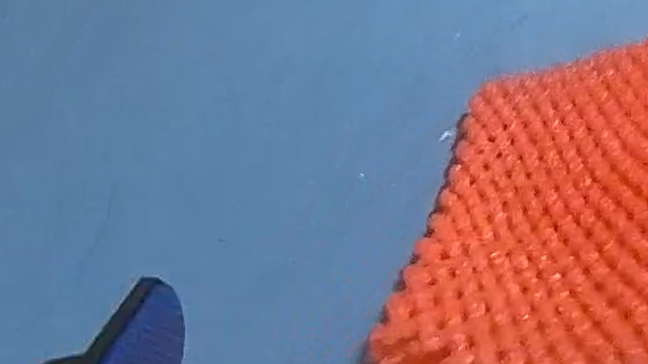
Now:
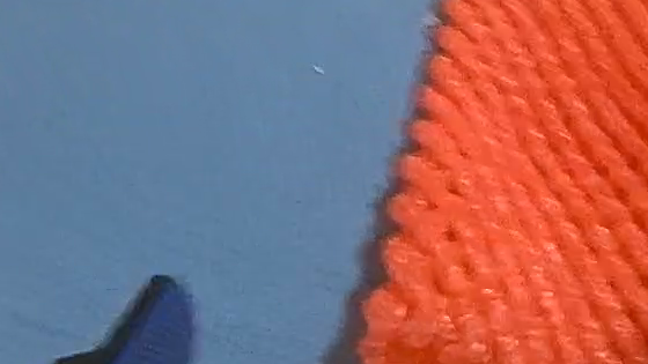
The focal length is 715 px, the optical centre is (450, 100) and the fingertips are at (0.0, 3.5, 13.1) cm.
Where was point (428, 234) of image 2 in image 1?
[437, 282]
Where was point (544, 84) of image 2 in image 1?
[530, 182]
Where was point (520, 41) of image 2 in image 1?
[515, 152]
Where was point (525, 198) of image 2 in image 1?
[510, 262]
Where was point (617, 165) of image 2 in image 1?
[578, 239]
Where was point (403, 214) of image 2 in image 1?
[418, 272]
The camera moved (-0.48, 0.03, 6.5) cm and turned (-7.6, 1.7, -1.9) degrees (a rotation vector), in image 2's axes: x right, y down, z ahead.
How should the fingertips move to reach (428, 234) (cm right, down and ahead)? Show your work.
Match in image 1: (437, 282)
Lens distortion: too large to triangulate
Depth by eye ≈ 13.7 cm
Right of the camera = (x - centre x) × depth / focal length = (428 - 450) × 13.7 / 715 = -0.4 cm
Down from the camera = (y - centre y) × depth / focal length = (234 - 100) × 13.7 / 715 = 2.6 cm
Offset = (right, down, depth) - fingertips = (-0.4, 2.6, 13.7) - (0.0, 3.5, 13.1) = (-0.4, -0.9, 0.6) cm
Between the fingers? maybe
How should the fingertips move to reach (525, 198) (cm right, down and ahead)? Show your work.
Match in image 1: (510, 262)
Lens distortion: small
Corrected for the turn = (510, 262) rotated by (7.6, -1.7, 1.9) degrees = (484, 166)
Disparity in x = 484 - 525 = -41 px
Pixels from centre = 484 - 450 = 34 px
Depth = (focal length × move right - pixels from centre × move ahead) / disparity = (715 × (-0.48) - 34 × 6.5) / (-41) = (-343.2 - 221) / (-41) = -564.2 / (-41) = 13.8 cm
Right of the camera = (x - centre x) × depth / focal length = (525 - 450) × 13.8 / 715 = 1.4 cm
Down from the camera = (y - centre y) × depth / focal length = (198 - 100) × 13.8 / 715 = 1.9 cm
Offset = (right, down, depth) - fingertips = (1.4, 1.9, 13.8) - (0.0, 3.5, 13.1) = (1.4, -1.6, 0.7) cm
Between the fingers? maybe
